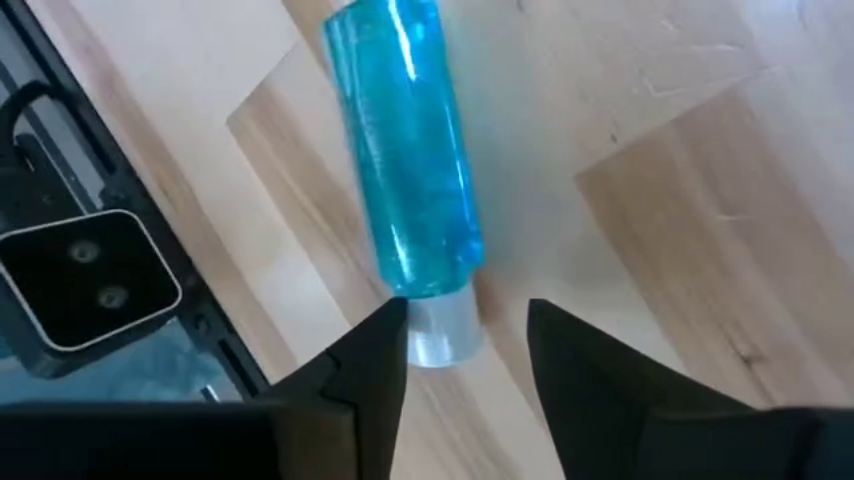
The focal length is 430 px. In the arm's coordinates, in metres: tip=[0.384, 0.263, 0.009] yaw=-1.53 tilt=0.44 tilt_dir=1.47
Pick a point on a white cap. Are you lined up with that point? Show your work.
White cap: pixel (446, 331)
Spot straight below the gripper: (473, 309)
Gap right in the image ~ -0.005 m
Gap up in the image ~ -0.006 m
Image right, in the arm's axes = (cos(yaw), sin(yaw)) = (cos(-1.53), sin(-1.53)) = (0.041, -0.999)
Image up, in the arm's axes = (-sin(yaw), cos(yaw)) = (0.999, 0.041)
Move = gap right * image right + gap up * image up = -0.005 * (0.041, -0.999) + (-0.006) * (0.999, 0.041) = (-0.006, 0.005) m
Goal = tip + move = (0.384, 0.263) + (-0.006, 0.005) = (0.378, 0.268) m
Length of the move = sqrt((-0.006)**2 + 0.005**2) = 0.008 m
Lined up (within 0.02 m)? 0.008 < 0.02, so yes
